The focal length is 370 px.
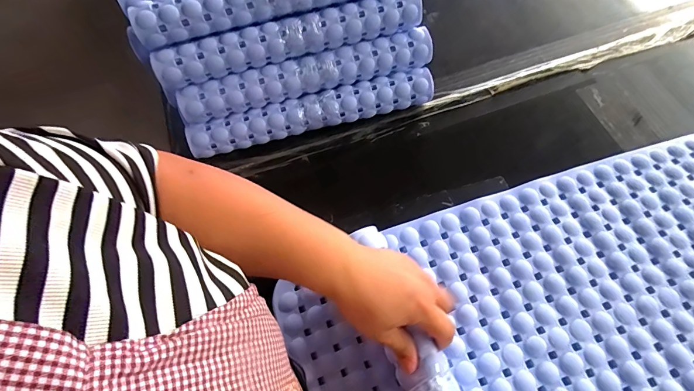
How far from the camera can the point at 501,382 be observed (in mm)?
401

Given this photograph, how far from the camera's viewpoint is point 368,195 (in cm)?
53.2

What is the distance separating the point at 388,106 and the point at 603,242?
339mm

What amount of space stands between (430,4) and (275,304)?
604 millimetres

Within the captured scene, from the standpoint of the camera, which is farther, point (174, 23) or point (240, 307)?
point (174, 23)

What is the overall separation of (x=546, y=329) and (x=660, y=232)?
0.660 feet

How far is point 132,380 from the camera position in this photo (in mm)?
178

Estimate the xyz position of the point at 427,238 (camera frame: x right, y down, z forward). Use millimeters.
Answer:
(103, 55, 475)

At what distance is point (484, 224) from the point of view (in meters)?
0.48

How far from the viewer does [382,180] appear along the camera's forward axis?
1.767 feet

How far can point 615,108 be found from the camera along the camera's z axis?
581mm

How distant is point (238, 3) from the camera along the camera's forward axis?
47.1 centimetres

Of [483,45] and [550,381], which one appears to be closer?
[550,381]

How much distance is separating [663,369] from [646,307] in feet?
0.21

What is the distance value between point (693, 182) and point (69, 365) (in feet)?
2.21

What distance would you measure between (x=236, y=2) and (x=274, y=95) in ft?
0.41

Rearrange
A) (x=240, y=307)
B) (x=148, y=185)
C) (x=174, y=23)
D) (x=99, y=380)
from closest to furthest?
1. (x=99, y=380)
2. (x=240, y=307)
3. (x=148, y=185)
4. (x=174, y=23)

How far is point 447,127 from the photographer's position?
580mm

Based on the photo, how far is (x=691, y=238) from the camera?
0.46m

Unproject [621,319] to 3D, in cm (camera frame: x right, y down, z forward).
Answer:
(31.3, 14.1, 42.4)

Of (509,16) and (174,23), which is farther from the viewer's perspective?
(509,16)

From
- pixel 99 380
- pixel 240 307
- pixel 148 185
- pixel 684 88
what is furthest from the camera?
pixel 684 88

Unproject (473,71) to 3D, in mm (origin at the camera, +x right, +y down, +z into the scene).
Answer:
(214, -209, 628)
